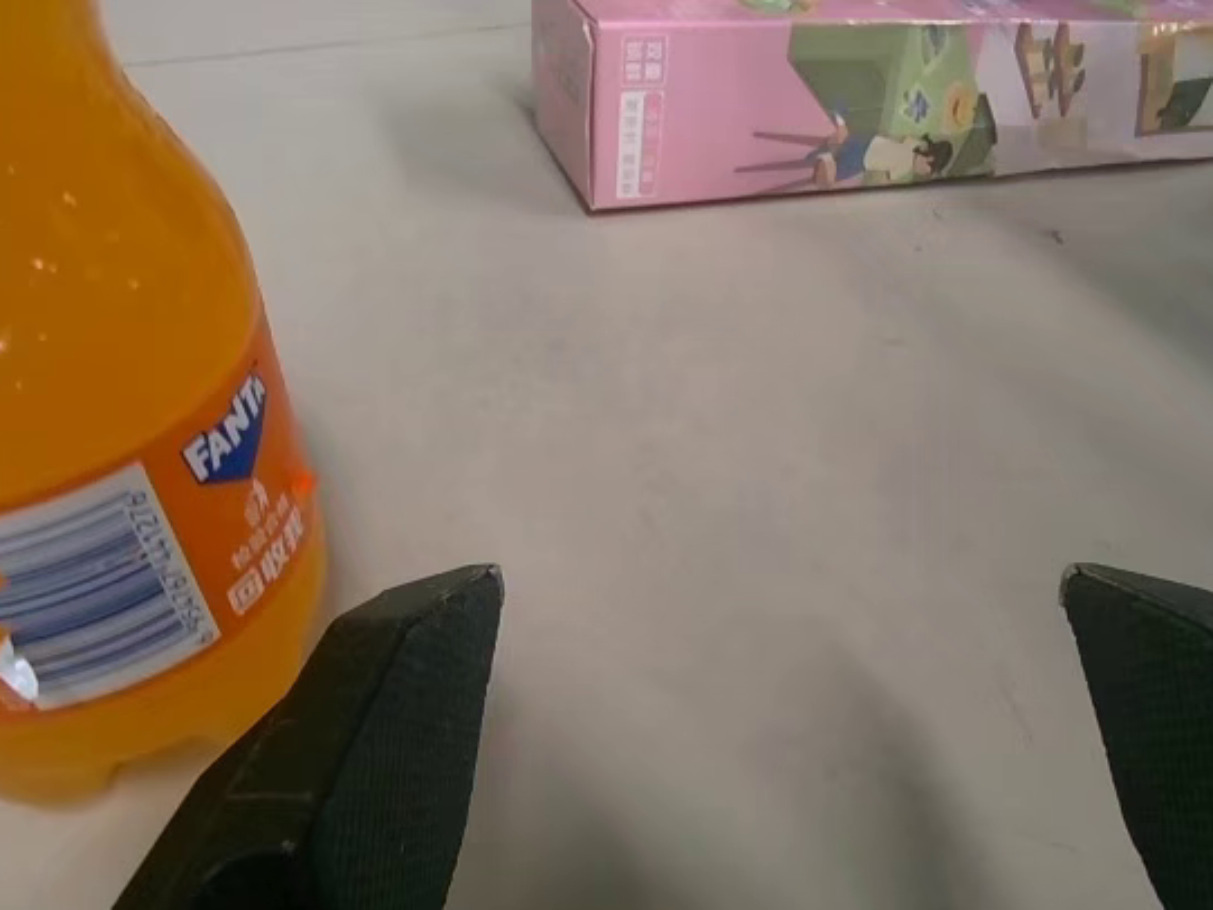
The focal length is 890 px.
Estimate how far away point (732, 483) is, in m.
0.180
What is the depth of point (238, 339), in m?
0.105
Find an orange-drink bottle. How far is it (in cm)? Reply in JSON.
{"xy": [151, 539], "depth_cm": 10.0}
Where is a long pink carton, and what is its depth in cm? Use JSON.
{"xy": [671, 99], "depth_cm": 23.4}
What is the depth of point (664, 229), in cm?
24.8
